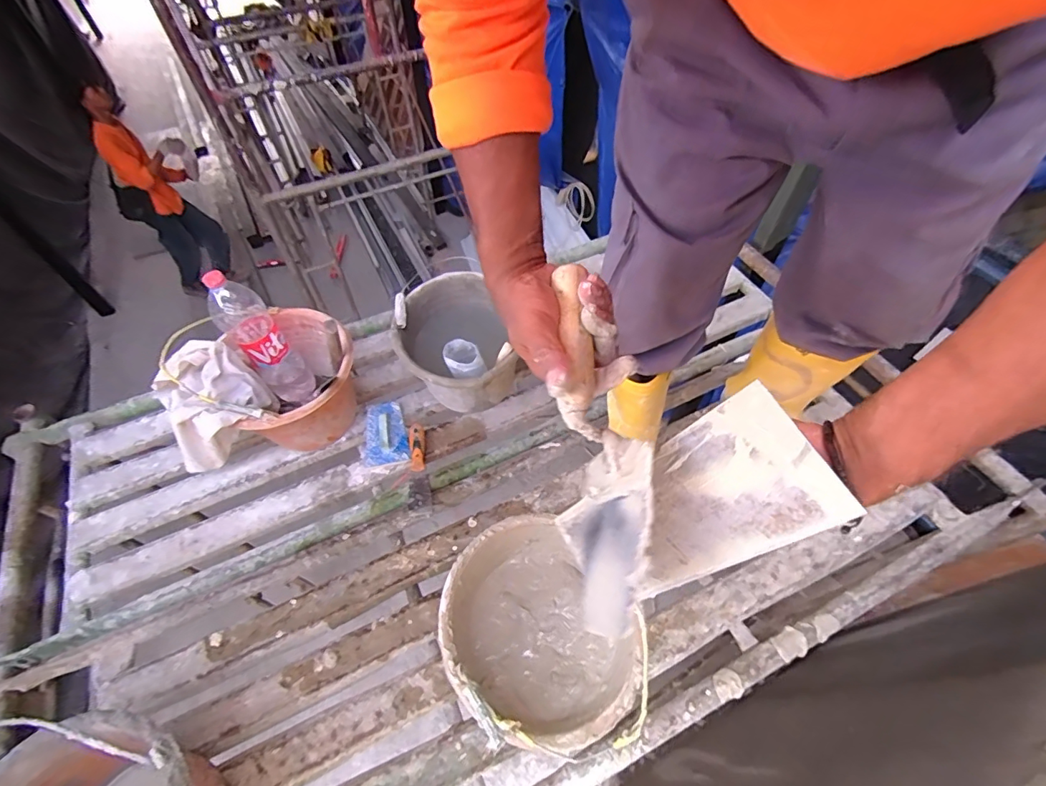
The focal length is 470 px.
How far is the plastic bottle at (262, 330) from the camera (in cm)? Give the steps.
Opposite edges: (206, 273), (312, 399)
Physical span ≈ 32.7 cm
Apparent span = sqrt((312 - 206)^2 + (399 - 273)^2) = 165 px
Depth = focal length * physical span / apparent span = 470 * 32.7 / 165 = 93.1 cm
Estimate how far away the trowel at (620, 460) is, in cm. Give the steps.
Opposite edges: (582, 268), (609, 638)
Physical span ≈ 29.4 cm
Apparent span = sqrt((609 - 582)^2 + (638 - 268)^2) = 371 px
Depth = focal length * physical span / apparent span = 470 * 29.4 / 371 = 37.2 cm
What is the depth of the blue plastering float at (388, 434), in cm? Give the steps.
Opposite edges: (385, 402), (385, 465)
Physical span ≈ 13.5 cm
Apparent span = 465 - 402 = 63 px
Depth = focal length * physical span / apparent span = 470 * 13.5 / 63 = 100.7 cm
